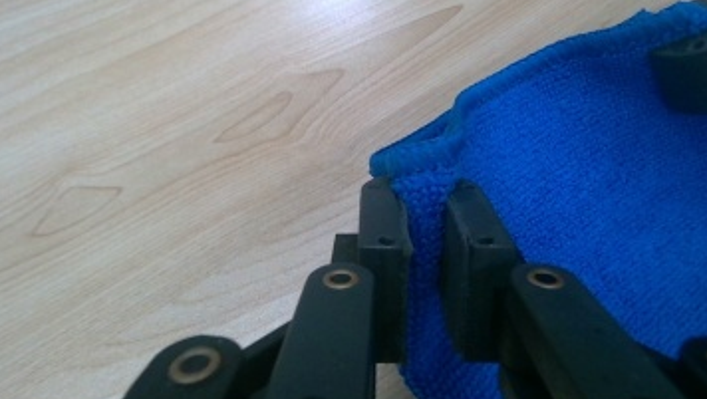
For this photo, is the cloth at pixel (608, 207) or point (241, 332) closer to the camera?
The cloth at pixel (608, 207).

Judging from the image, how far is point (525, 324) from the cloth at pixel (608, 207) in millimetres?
69 mm.

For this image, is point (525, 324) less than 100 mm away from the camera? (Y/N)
Y.

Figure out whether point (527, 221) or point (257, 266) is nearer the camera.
Point (527, 221).

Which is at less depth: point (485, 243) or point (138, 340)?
Point (485, 243).

